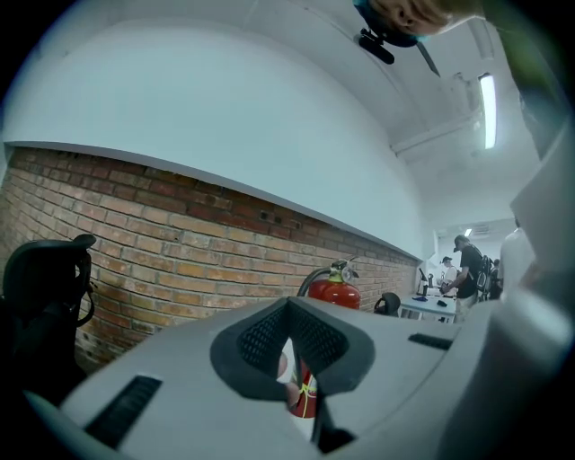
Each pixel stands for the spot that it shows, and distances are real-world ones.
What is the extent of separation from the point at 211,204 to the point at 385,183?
1414 millimetres

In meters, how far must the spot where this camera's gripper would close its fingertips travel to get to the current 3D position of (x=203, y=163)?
0.483

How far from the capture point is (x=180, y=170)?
0.391 metres

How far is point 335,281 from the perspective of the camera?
29.6 centimetres

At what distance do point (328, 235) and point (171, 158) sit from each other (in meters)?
0.857

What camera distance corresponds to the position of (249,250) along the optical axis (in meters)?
0.590

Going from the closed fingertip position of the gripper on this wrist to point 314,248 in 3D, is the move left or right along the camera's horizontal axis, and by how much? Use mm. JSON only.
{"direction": "right", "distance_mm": 151}

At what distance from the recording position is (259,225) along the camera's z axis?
62.3 cm

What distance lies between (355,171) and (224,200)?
821mm

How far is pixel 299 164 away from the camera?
0.576m

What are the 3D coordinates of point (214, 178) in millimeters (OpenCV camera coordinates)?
(-260, -188, 439)

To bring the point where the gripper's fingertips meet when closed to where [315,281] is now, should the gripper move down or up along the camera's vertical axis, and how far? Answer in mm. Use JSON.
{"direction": "down", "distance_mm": 73}

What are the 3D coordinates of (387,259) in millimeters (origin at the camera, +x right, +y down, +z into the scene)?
(1115, 319, 1273)

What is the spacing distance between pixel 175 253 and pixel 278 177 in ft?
1.678

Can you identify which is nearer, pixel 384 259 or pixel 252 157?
pixel 252 157

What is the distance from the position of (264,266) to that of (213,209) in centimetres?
34.0

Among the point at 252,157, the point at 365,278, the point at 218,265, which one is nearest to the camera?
the point at 252,157

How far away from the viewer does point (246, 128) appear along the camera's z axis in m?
0.461

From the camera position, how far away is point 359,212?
785mm

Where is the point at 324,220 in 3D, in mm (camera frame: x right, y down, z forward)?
(208, -52, 716)

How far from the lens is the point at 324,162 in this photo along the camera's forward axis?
66.1 cm

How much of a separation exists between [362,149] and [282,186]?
878 millimetres

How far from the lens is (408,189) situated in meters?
1.578

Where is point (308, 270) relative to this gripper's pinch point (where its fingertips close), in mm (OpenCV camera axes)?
(117, 174, 624)

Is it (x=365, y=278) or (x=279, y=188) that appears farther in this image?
(x=365, y=278)

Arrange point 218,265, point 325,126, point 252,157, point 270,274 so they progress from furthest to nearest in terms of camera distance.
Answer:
point 325,126
point 270,274
point 218,265
point 252,157
